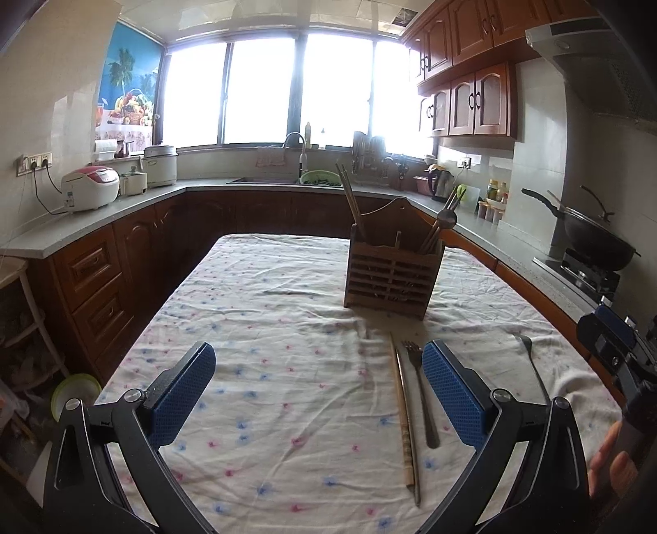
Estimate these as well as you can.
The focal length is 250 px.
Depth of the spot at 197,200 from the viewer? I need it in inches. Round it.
58 in.
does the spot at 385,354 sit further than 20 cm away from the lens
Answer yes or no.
yes
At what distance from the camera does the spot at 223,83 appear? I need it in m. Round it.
I'd estimate 1.73 m.
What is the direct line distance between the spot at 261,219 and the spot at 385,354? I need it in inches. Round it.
Straight line: 54 in.
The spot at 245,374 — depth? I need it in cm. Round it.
Maybe 27 cm.
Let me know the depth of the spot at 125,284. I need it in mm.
925 mm, roughly.
